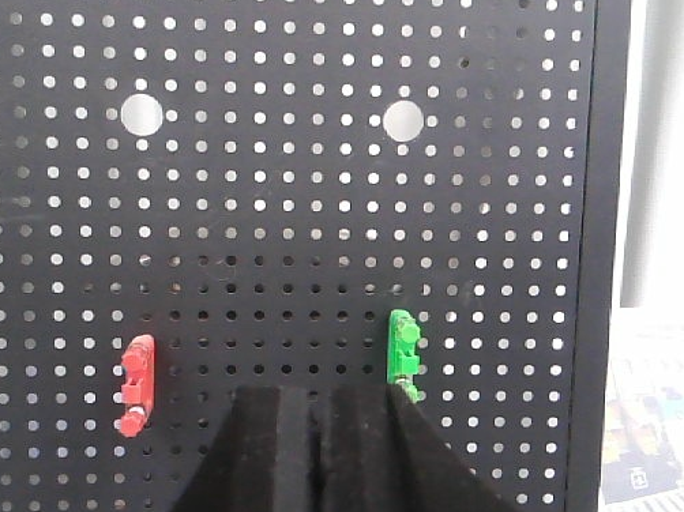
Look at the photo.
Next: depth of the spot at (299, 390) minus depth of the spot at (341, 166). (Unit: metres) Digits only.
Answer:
-0.279
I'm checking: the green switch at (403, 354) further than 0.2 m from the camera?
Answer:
Yes
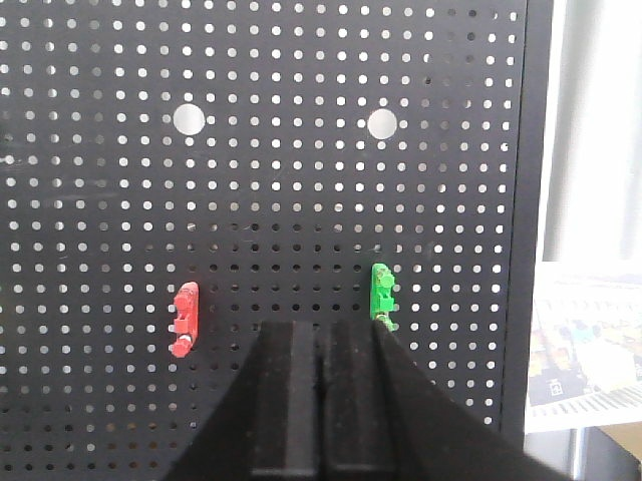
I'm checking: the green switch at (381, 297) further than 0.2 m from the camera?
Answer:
Yes
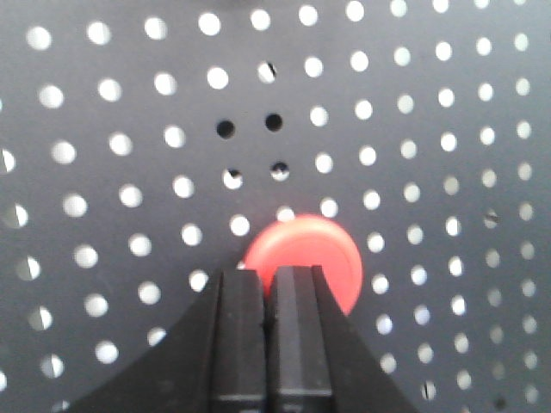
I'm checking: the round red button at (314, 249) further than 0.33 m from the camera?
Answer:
No
